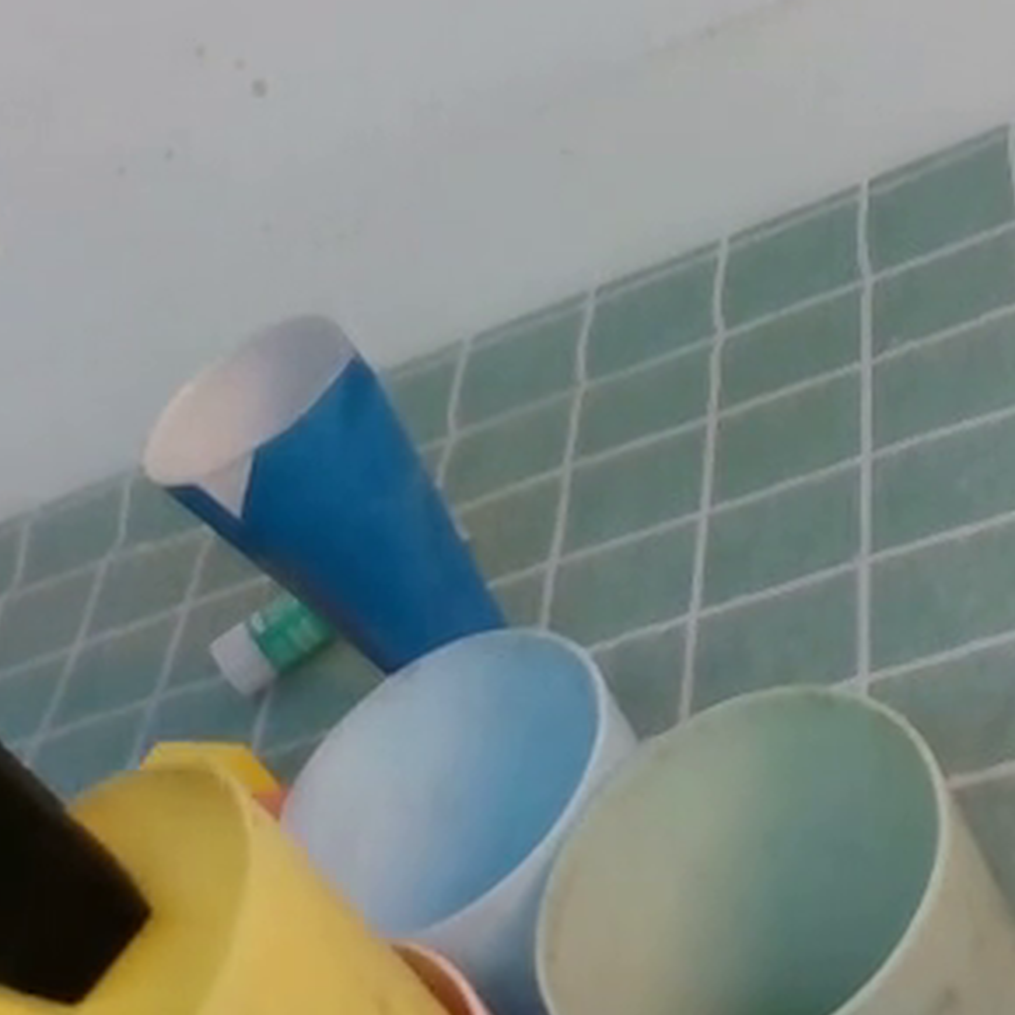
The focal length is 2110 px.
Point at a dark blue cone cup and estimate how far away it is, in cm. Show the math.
Position in the image: (341, 502)
Edges: (261, 565), (419, 449)
Size in pixels = √((419 - 261)² + (565 - 449)²) = 196 px
Physical size ≈ 4.7 cm
Depth = focal length · physical size / size in pixels = 2110 · 4.7 / 196 = 50.6 cm
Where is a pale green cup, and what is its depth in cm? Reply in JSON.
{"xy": [796, 943], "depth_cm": 42.3}
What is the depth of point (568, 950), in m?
0.386
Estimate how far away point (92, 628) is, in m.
0.742
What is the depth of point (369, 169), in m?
0.713
